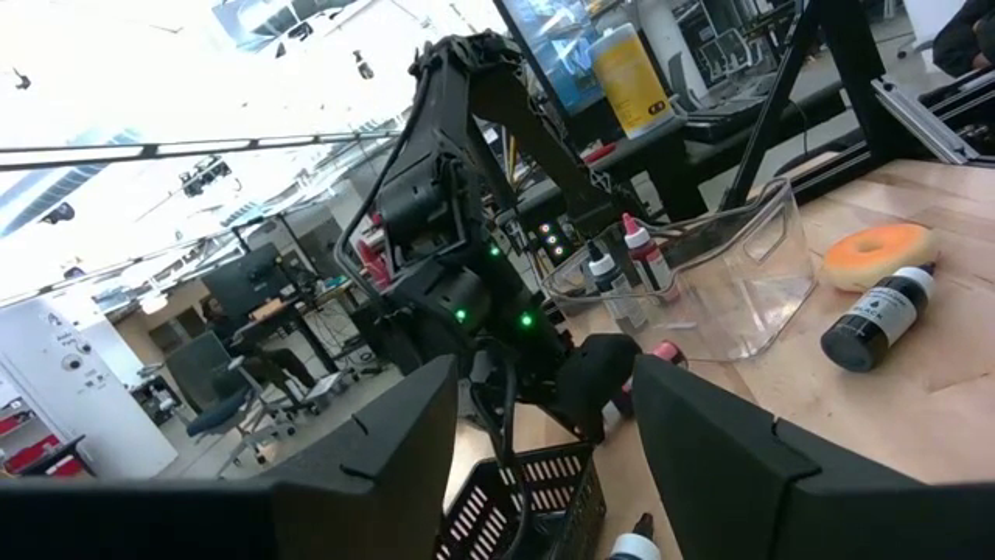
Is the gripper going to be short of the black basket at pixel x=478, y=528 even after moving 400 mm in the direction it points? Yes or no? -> no
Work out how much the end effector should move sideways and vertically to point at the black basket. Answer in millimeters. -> left 29 mm, down 249 mm
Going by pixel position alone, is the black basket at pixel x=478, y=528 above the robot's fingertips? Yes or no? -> no
